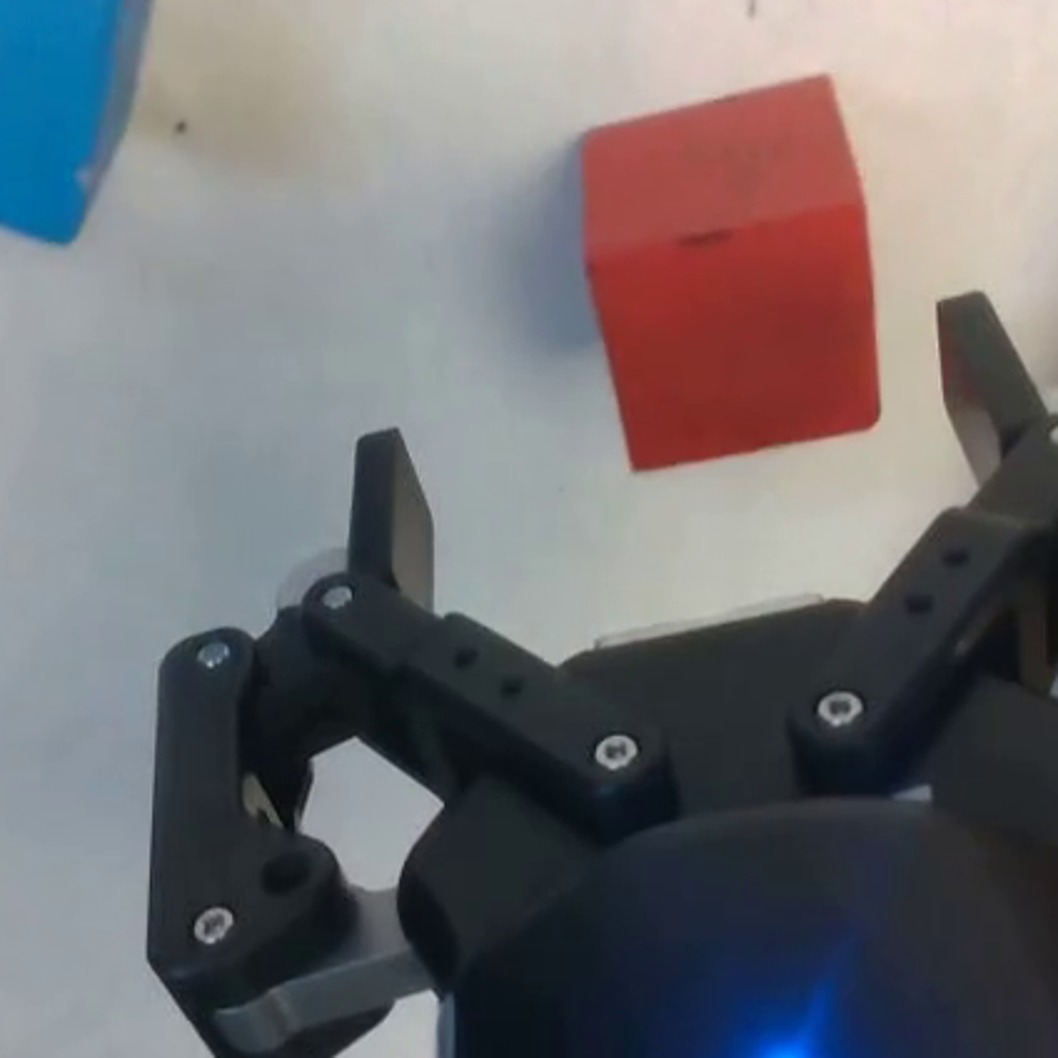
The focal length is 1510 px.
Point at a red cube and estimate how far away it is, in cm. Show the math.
Pixel: (724, 208)
Edge pixels: (699, 106), (767, 444)
Size in the image = sqrt((767 - 699)^2 + (444 - 106)^2) = 345 px
Physical size: about 6.7 cm
Distance = focal length * physical size / size in the image = 1510 * 6.7 / 345 = 29.3 cm
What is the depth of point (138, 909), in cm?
48.1
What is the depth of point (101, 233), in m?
0.323
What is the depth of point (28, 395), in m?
0.351
